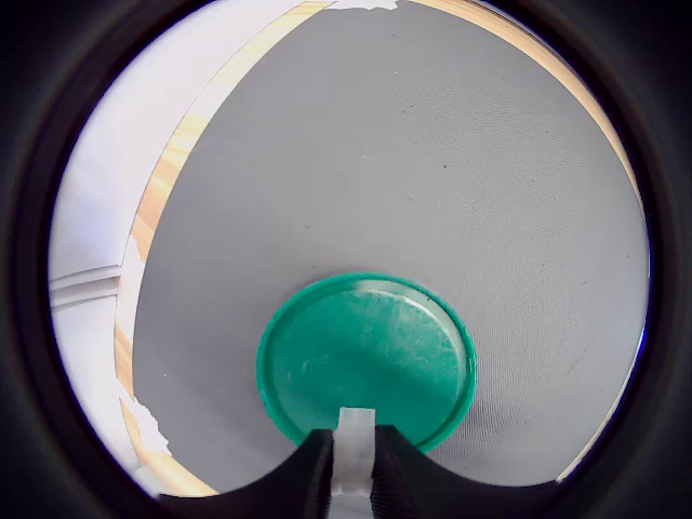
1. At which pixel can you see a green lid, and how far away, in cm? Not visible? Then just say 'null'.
(366, 363), 10.8 cm
